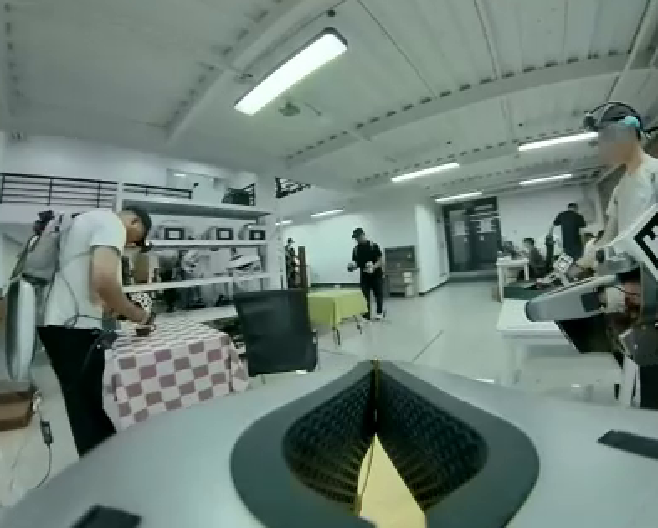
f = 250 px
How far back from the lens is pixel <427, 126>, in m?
approx. 3.196 meters
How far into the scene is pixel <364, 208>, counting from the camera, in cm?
approx. 587.5 centimeters
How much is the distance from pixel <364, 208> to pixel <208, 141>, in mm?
approx. 3685 millimeters
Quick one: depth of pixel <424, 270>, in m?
approx. 5.493 meters
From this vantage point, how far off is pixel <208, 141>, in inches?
approx. 128.4 inches
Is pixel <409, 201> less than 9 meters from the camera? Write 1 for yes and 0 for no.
1
